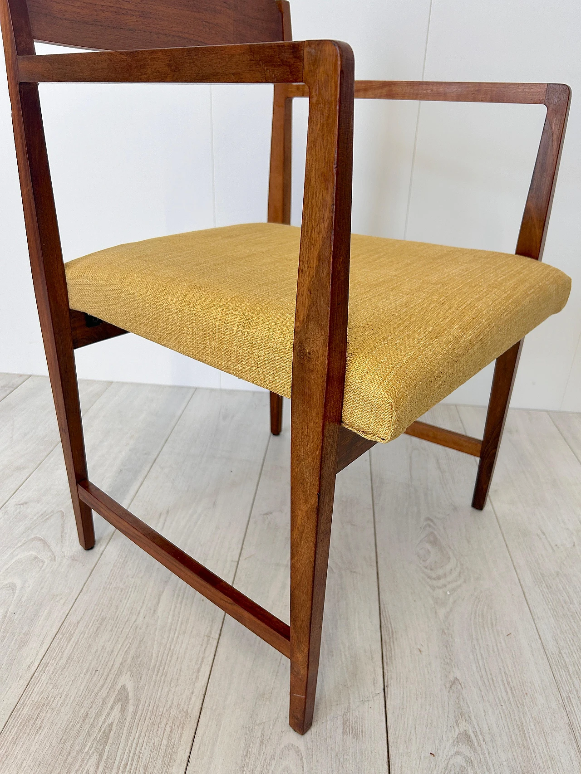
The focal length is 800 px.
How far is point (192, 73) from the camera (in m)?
0.813
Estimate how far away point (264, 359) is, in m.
0.877
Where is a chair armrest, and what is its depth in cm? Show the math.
Location: (169, 65)
Endpoints: (18, 70), (302, 60)
Span in pixels = √((302 − 18)² + (70 − 60)²) = 284 px
True span ≈ 28.9 cm
Distance = focal length × true span ÷ span in pixels = 800 × 28.9 ÷ 284 = 81.4 cm
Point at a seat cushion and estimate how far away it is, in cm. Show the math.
Location: (387, 312)
Endpoints: (70, 289), (554, 312)
Span in pixels = √((554 − 70)² + (312 − 289)²) = 485 px
True span ≈ 58.1 cm
Distance = focal length × true span ÷ span in pixels = 800 × 58.1 ÷ 485 = 95.8 cm
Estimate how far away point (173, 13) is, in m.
1.130
